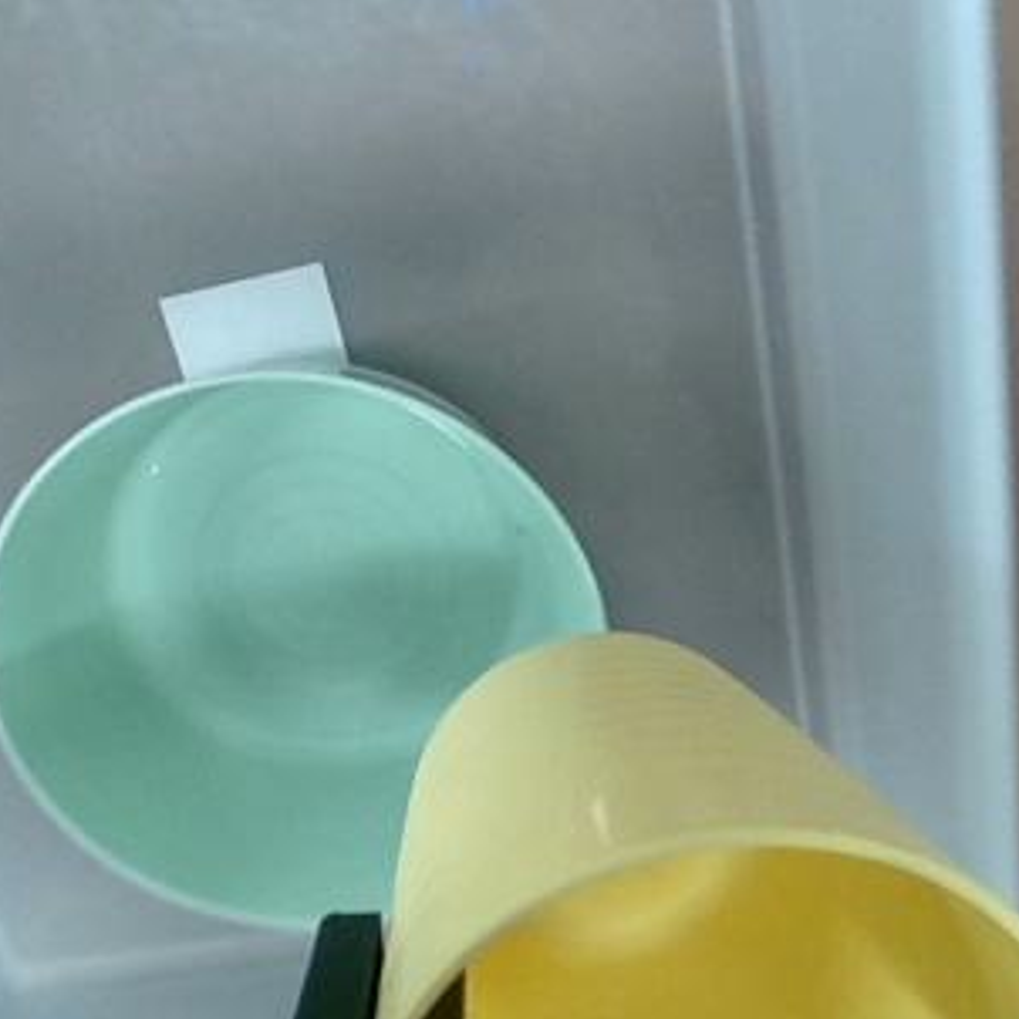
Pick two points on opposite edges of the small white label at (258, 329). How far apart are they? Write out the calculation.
Real size ~ 3.6 cm
Edges: (172, 348), (337, 312)
Size in pixels = sqrt((337 - 172)**2 + (348 - 312)**2) = 169 px
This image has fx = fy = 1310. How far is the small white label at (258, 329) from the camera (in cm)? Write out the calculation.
Depth = focal length * real size / size in pixels = 1310 * 3.6 / 169 = 27.9 cm
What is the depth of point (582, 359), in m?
0.274
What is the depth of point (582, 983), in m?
0.197
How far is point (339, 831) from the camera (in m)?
0.300
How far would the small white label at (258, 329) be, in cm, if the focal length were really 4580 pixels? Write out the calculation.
Depth = focal length * real size / size in pixels = 4580 * 3.6 / 169 = 97.6 cm
